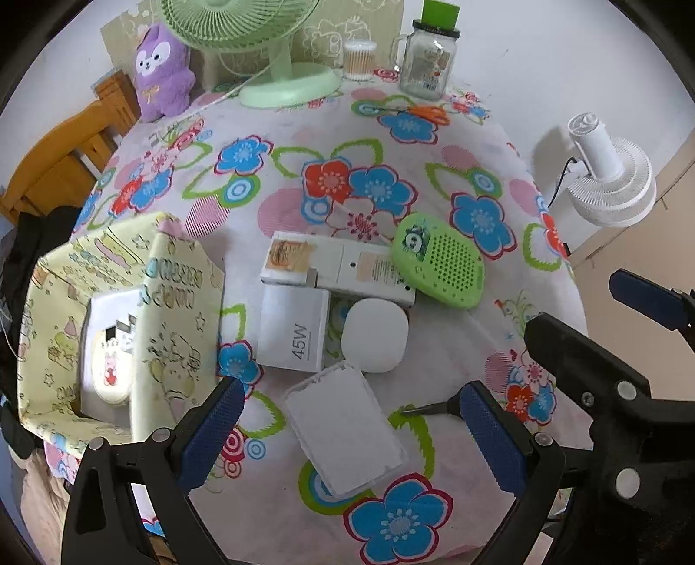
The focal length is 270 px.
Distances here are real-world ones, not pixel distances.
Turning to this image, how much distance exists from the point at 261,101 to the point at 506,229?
1.278 ft

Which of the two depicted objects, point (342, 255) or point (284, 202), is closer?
point (342, 255)

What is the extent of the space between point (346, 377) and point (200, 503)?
17.6 cm

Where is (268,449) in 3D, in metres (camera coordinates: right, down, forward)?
(-0.062, 0.111, 0.174)

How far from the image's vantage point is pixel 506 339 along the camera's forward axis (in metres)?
0.208

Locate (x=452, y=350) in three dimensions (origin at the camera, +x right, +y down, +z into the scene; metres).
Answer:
(0.083, 0.039, 0.204)

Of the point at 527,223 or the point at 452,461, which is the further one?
the point at 527,223

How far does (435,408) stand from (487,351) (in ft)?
0.220

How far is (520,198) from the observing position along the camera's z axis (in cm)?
26.7

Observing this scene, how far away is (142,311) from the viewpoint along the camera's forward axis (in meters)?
0.107

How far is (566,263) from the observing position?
0.240 m

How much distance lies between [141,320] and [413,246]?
0.190 meters

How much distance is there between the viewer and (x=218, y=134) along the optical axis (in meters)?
0.291

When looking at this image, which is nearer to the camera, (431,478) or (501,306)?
(431,478)

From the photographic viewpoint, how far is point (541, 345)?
77 millimetres

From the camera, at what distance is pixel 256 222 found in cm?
23.8

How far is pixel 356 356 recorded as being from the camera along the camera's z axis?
18.6 centimetres

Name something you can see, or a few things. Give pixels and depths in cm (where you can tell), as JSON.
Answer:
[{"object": "green panda speaker", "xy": [439, 260], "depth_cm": 20.6}, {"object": "long white box", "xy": [339, 272], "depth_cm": 20.2}, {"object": "white rounded pod", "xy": [375, 335], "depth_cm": 19.0}, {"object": "clear flat plastic case", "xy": [348, 428]}, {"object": "yellow cartoon-print fabric bin", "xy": [174, 322], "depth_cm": 13.2}]
